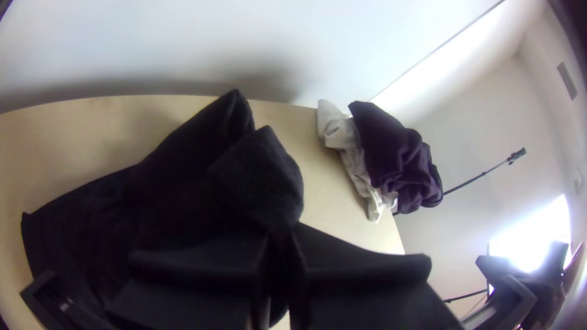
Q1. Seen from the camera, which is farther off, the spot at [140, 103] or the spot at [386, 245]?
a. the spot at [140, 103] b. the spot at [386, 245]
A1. b. the spot at [386, 245]

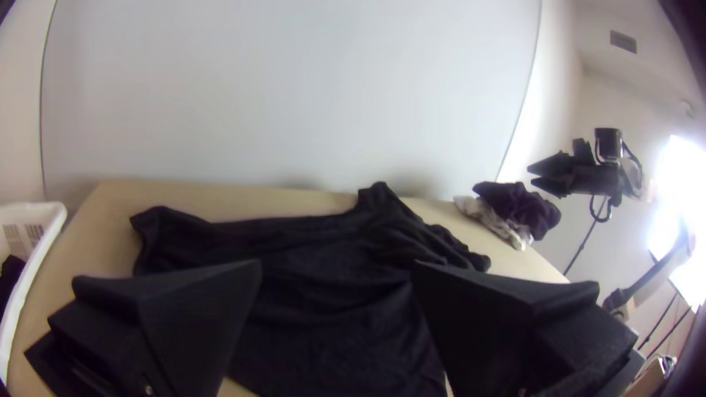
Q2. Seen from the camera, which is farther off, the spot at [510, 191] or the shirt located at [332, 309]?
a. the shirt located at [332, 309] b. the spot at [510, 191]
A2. b. the spot at [510, 191]

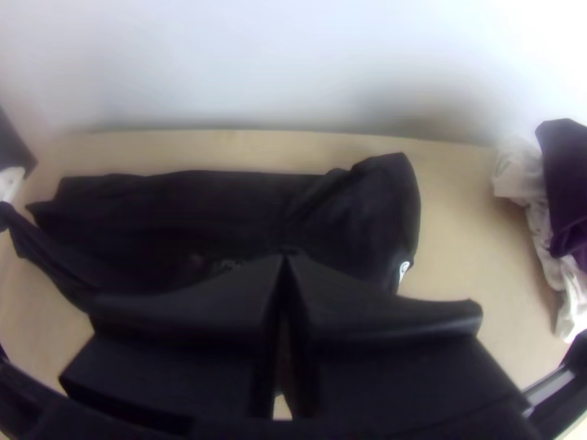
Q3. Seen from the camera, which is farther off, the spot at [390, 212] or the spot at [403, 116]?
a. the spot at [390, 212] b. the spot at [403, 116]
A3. b. the spot at [403, 116]

